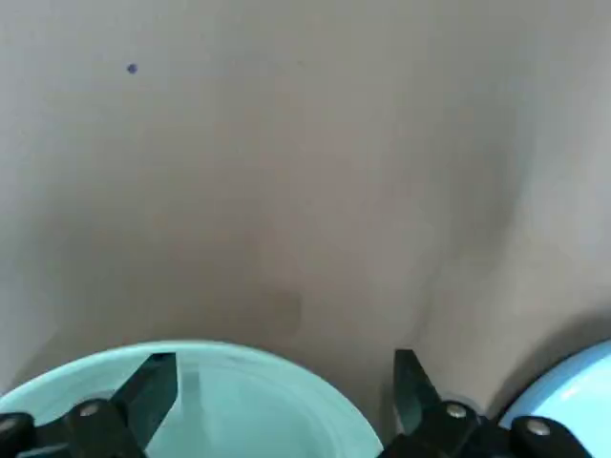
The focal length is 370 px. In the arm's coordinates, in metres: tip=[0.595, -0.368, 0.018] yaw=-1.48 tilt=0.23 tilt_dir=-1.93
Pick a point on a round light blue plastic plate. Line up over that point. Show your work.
Round light blue plastic plate: pixel (249, 405)
Where the gripper would land: (287, 354)
Gap right in the picture ~ -0.016 m
Gap up in the picture ~ -0.026 m
Picture right, in the arm's axes = (cos(yaw), sin(yaw)) = (cos(-1.48), sin(-1.48)) = (0.091, -0.996)
Picture up, in the arm's axes = (-sin(yaw), cos(yaw)) = (0.996, 0.091)
Move = gap right * picture right + gap up * picture up = -0.016 * (0.091, -0.996) + (-0.026) * (0.996, 0.091) = (-0.027, 0.014) m
New position = tip + move = (0.595, -0.368) + (-0.027, 0.014) = (0.568, -0.354) m
Distance to move = sqrt((-0.027)**2 + 0.014**2) = 0.030 m
Lined up already (within 0.02 m)? 0.030 >= 0.02, so no
